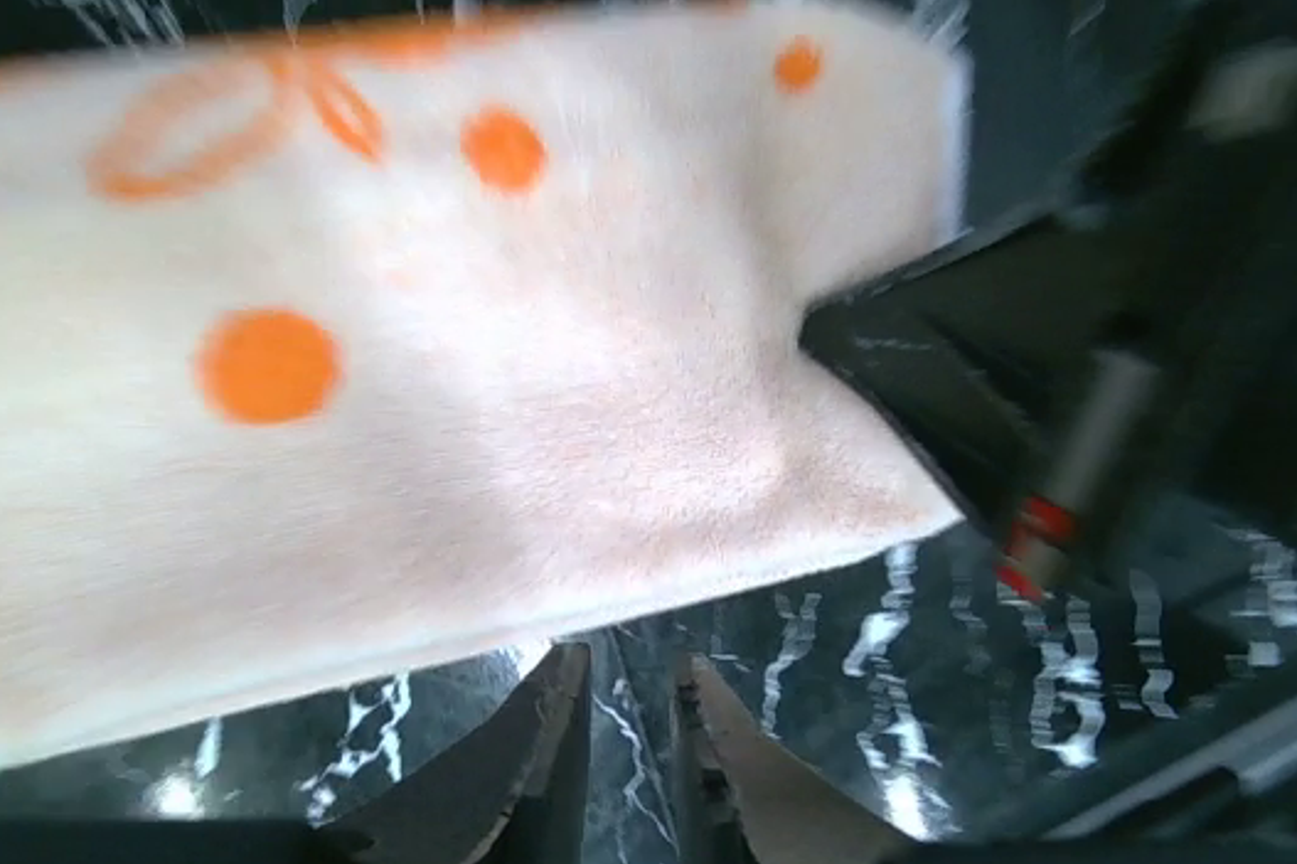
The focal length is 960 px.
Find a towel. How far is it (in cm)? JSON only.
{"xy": [345, 355], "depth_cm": 20.7}
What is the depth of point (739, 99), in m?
0.225
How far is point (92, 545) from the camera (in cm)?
20.0
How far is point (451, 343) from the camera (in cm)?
21.3
